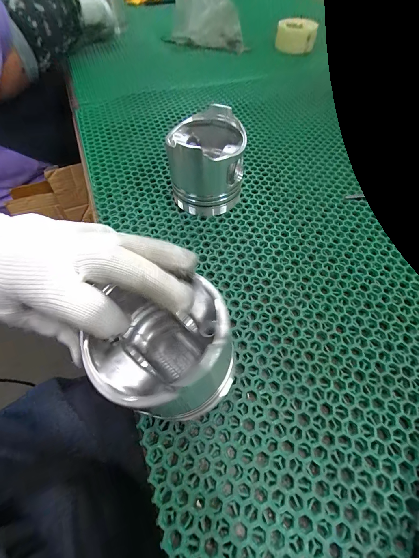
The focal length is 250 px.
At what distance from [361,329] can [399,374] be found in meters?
0.045

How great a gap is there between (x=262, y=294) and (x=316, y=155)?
35.2 cm

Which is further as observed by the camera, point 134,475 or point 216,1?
point 216,1

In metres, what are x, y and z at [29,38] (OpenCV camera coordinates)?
(-0.321, -0.431, 0.453)

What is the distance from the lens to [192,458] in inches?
7.49

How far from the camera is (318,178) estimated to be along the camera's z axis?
0.438 metres

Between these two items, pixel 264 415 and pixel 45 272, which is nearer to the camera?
pixel 45 272

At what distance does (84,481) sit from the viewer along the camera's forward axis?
25.6cm

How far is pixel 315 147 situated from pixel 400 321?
0.376 m

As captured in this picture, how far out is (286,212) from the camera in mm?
325

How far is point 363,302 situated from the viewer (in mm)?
257

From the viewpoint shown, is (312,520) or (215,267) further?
(215,267)

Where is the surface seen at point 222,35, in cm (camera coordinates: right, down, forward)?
(3.1, -58.3, 60.5)

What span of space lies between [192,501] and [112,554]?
0.485ft

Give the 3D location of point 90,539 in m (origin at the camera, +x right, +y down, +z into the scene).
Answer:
(-0.108, 0.237, 0.230)

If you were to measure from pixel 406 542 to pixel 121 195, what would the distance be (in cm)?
41.6

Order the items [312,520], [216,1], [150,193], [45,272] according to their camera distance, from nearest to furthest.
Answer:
[45,272], [312,520], [150,193], [216,1]

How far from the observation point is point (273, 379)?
8.55 inches

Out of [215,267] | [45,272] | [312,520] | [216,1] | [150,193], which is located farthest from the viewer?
[216,1]

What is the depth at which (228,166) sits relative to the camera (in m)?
0.273

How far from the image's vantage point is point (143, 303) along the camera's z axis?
0.203m

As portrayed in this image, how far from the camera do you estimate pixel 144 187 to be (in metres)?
0.352

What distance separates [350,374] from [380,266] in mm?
133
